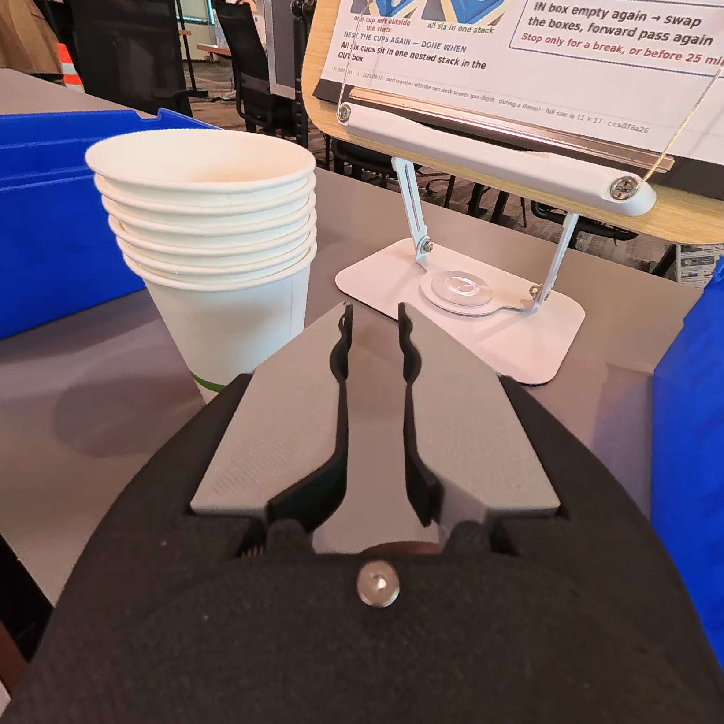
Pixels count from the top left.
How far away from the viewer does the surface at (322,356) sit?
102 mm
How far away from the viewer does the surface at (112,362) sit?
262 mm
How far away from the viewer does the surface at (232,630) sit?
48 mm
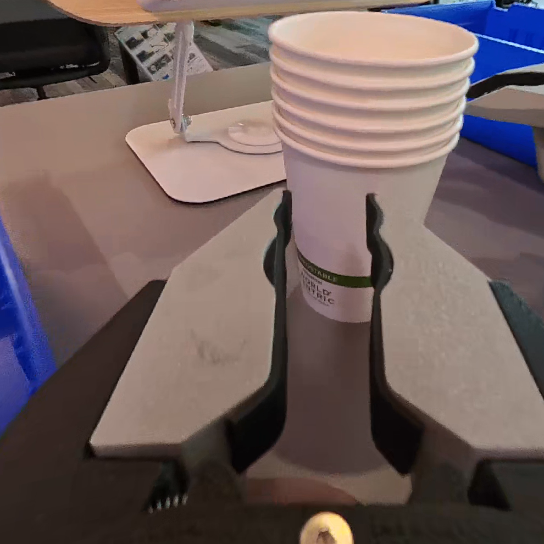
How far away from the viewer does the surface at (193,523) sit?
56 mm
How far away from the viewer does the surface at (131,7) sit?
266 mm
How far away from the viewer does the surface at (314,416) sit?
214 mm
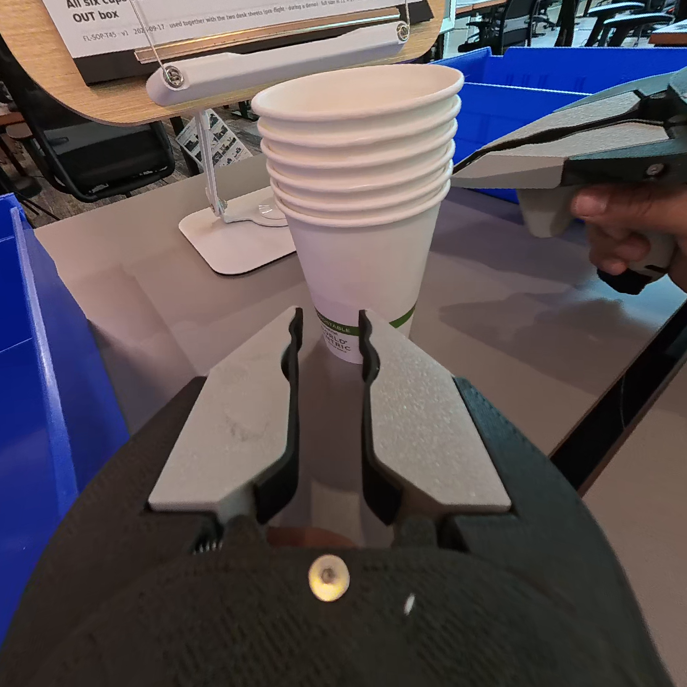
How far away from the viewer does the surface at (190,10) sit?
218 mm
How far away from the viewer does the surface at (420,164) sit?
137 mm
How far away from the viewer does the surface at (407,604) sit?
48 mm
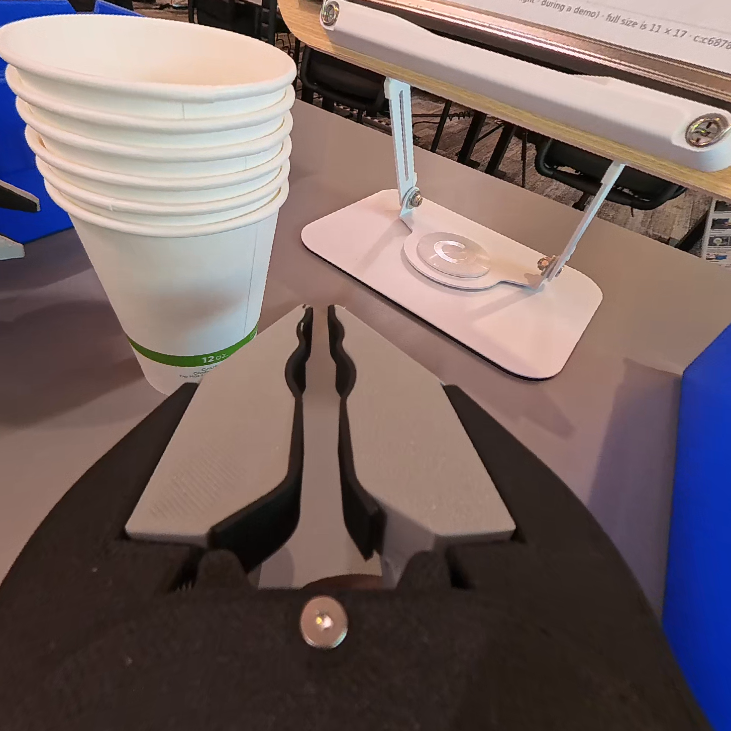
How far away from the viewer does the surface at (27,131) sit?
113 mm
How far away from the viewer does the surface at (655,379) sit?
303 mm
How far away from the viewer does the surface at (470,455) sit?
81 mm
